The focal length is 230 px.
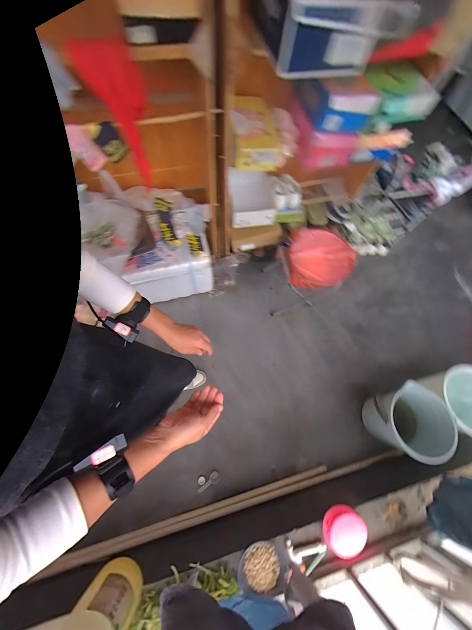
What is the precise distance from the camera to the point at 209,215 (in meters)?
1.14

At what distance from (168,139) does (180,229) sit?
13.14 inches

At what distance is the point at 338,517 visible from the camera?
82.5cm

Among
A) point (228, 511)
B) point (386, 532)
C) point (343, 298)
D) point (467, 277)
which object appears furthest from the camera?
point (467, 277)

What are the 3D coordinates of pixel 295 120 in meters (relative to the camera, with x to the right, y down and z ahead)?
(0.205, -0.672, 0.794)

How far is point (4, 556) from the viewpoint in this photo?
0.25 meters

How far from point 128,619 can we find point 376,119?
1.76 m

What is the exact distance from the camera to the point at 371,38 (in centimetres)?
53.8

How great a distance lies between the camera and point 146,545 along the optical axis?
0.96 m

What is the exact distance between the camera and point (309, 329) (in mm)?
1333

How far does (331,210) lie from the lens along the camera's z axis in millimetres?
1228

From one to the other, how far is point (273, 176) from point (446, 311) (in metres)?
1.44

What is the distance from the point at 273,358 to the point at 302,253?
1.886 ft

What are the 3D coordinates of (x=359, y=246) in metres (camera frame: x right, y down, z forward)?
(0.784, -0.434, 1.454)

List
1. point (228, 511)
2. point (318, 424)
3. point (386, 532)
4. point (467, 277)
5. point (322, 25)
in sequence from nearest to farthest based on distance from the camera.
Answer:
point (322, 25) → point (386, 532) → point (228, 511) → point (318, 424) → point (467, 277)

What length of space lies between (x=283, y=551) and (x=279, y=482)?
0.961ft

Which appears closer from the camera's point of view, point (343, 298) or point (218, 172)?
point (218, 172)

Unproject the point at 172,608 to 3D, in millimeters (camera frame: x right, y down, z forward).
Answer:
(-90, 418, 327)

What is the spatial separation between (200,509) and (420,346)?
1480mm

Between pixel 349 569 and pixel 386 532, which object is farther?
pixel 386 532

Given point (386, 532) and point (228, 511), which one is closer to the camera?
point (386, 532)

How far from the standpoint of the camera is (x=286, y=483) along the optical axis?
1.08 metres

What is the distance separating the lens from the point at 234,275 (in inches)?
55.18
